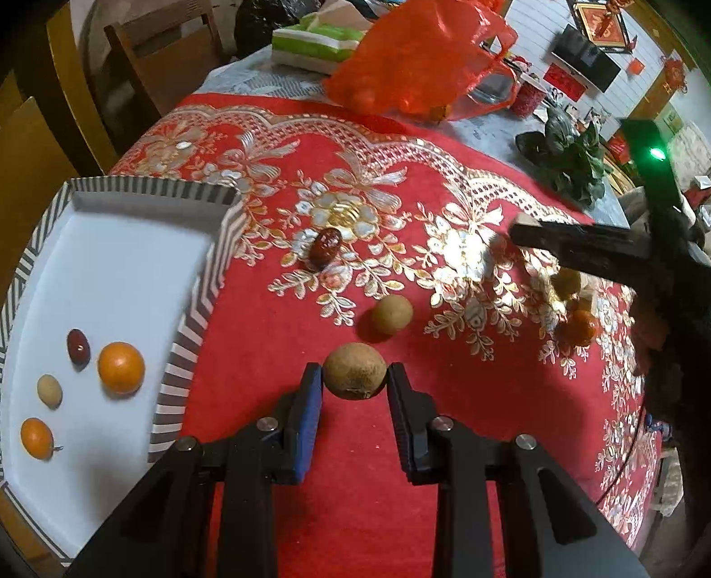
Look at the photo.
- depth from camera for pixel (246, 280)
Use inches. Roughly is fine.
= 7
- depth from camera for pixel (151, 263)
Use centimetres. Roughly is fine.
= 16
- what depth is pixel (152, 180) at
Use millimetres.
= 156
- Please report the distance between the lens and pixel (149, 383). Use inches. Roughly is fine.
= 5
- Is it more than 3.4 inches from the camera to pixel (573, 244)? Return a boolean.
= true
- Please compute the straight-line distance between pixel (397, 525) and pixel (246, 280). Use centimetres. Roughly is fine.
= 19
